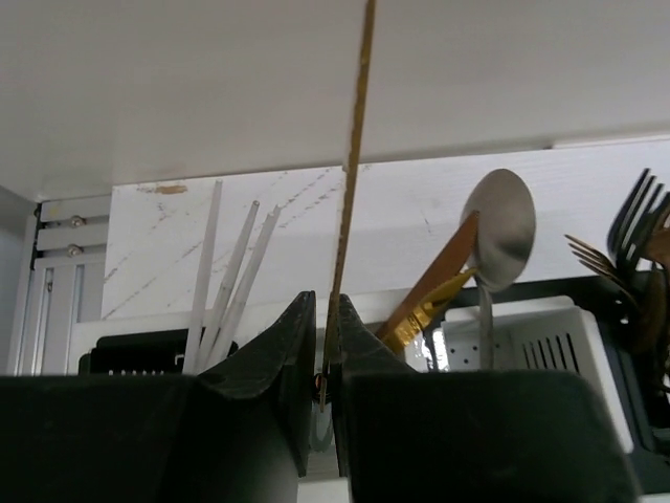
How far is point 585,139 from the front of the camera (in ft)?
1.265

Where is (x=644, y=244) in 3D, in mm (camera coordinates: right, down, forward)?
(131, -5, 174)

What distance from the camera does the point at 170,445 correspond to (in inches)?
1.22

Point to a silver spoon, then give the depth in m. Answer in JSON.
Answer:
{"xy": [500, 226], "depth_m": 0.162}

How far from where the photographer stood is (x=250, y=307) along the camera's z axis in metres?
0.220

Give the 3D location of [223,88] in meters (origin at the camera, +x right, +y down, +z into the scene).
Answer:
(-0.077, -0.114, 0.275)

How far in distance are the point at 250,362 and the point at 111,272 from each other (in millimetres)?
337

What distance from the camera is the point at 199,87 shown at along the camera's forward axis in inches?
10.71

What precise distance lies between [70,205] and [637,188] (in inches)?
18.01

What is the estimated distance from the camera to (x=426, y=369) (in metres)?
0.208

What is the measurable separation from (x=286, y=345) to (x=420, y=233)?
0.288 meters

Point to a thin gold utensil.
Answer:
(351, 158)

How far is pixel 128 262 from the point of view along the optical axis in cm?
36.8

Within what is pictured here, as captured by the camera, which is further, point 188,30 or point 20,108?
point 20,108

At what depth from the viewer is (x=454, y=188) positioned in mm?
377

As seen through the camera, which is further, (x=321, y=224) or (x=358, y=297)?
(x=321, y=224)

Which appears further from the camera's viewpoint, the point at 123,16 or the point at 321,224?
the point at 321,224

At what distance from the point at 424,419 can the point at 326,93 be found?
289 millimetres

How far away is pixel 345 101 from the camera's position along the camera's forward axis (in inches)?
11.81
